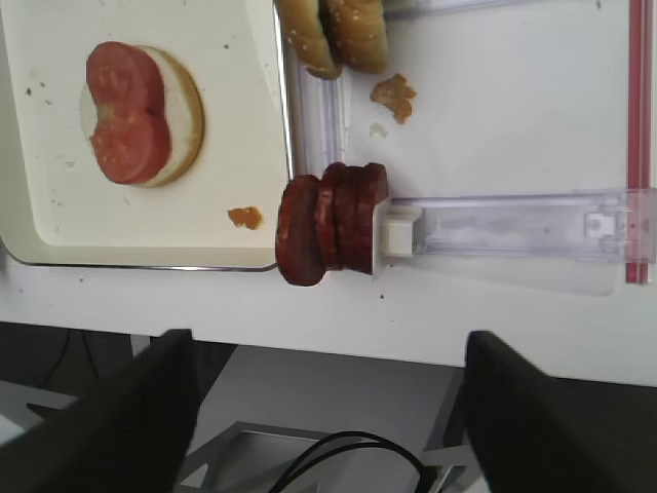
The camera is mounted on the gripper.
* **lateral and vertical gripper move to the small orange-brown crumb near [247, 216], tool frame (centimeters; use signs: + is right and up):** -5.5, -4.1
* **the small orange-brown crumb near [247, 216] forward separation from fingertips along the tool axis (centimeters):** 21.9
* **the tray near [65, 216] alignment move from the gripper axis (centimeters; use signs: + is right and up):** -20.6, -6.1
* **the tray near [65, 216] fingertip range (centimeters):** 34.8
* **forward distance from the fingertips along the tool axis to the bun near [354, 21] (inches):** 5.5
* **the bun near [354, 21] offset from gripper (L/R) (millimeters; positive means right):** +11
